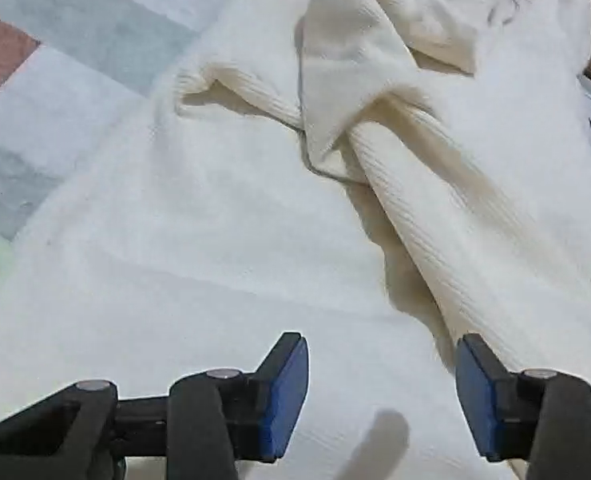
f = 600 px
Looking at this photo, what's the depth of the cream ribbed garment at (228, 227)? Write skip for anything that's not in the picture.
approximately 26.5 cm
closer one? the surface at (101, 329) / the surface at (499, 270)
the surface at (101, 329)
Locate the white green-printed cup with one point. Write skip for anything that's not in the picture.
skip
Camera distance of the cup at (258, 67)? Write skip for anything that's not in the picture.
skip
